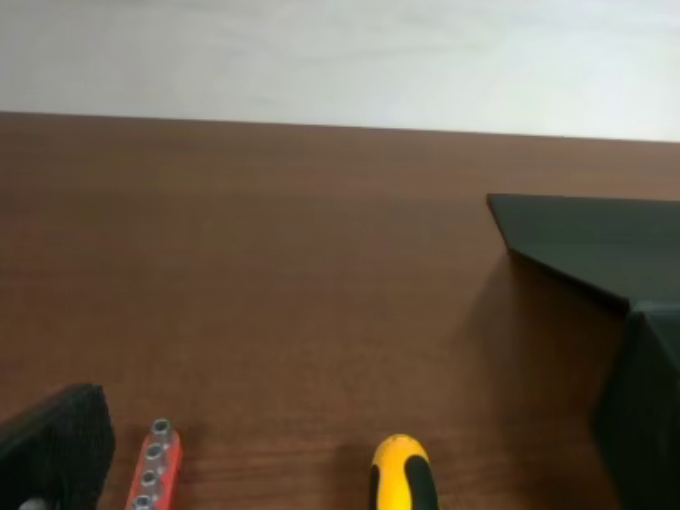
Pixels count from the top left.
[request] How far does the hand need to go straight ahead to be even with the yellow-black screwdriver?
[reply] 9.0 cm
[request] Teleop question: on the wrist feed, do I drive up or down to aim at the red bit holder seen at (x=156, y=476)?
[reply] down
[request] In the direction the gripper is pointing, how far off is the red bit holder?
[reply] 10.1 cm
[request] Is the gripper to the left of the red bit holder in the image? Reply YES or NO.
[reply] NO
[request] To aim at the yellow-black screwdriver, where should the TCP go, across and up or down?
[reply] right: 0.5 cm and down: 13.6 cm
